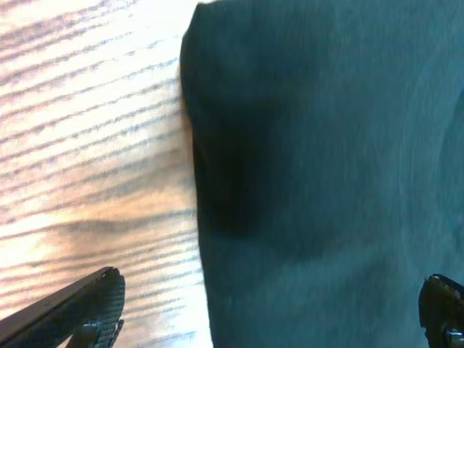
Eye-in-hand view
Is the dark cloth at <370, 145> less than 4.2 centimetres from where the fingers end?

Nope

